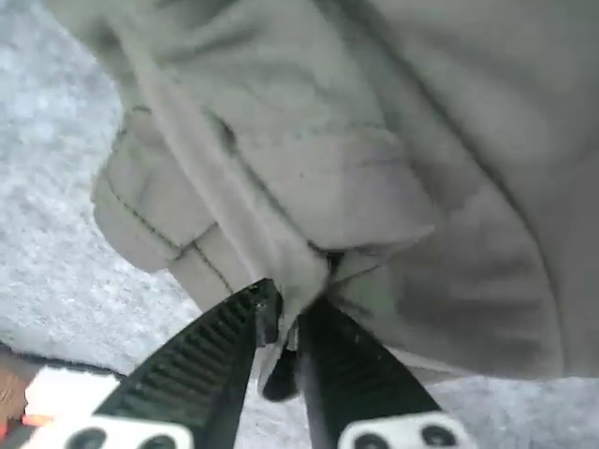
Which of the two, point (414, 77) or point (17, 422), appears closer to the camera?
point (414, 77)

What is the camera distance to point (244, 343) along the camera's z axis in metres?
0.105

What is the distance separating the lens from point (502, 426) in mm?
171

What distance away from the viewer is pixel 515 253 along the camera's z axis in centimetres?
10.6

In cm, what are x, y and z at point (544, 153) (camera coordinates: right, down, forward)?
(5.0, -1.5, 9.1)

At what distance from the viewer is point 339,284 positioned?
127mm

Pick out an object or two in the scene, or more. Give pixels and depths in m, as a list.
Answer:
- dark olive cloth shirt (375, 168): 0.095 m

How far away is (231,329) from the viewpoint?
0.105 meters

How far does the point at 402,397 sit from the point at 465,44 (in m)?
0.069

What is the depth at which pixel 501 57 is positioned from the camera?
0.080 metres

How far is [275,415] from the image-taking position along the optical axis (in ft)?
0.703

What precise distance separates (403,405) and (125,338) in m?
0.151

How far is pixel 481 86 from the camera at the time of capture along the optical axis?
0.278ft

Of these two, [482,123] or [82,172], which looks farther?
[82,172]

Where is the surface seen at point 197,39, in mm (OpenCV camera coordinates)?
(-22, -37, 85)

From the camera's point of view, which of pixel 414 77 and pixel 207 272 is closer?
pixel 414 77

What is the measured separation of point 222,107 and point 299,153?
0.065ft

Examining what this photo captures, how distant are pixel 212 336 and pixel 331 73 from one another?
0.217 ft
